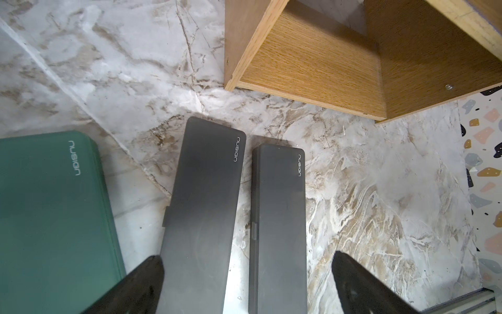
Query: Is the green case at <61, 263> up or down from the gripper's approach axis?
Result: Go down.
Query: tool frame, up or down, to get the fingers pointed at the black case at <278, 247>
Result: Shift down.
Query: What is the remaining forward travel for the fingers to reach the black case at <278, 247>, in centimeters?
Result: The black case at <278, 247> is 8.0 cm ahead.
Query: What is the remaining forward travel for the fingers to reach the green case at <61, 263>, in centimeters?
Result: The green case at <61, 263> is 2.5 cm ahead.
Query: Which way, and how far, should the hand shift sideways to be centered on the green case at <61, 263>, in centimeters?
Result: From here, 14.2 cm left.
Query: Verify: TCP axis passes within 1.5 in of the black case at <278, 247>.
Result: no
